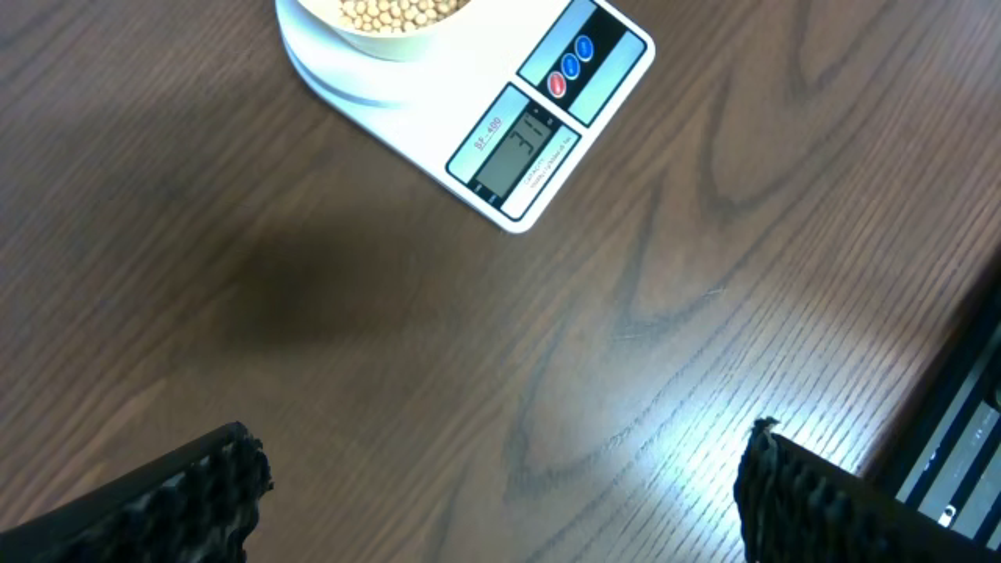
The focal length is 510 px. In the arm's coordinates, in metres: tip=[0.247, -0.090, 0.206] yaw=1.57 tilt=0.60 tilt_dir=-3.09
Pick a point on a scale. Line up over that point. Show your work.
Scale: pixel (491, 111)
Where the gripper would land: (514, 387)
Error right in the image ≈ -0.013 m
Error up in the image ≈ 0.164 m
Image right, in the arm's axes = (cos(yaw), sin(yaw)) = (cos(1.57), sin(1.57)) = (0.001, 1.000)
Image up, in the arm's axes = (-sin(yaw), cos(yaw)) = (-1.000, 0.001)
Move = error right · image right + error up · image up = -0.013 · (0.001, 1.000) + 0.164 · (-1.000, 0.001) = (-0.164, -0.013) m
Goal = tip + move = (0.247, -0.090) + (-0.164, -0.013) = (0.083, -0.103) m
Length of the move = √((-0.164)² + (-0.013)²) = 0.165 m
Lined up already (within 0.02 m)? 0.165 ≥ 0.02, so no
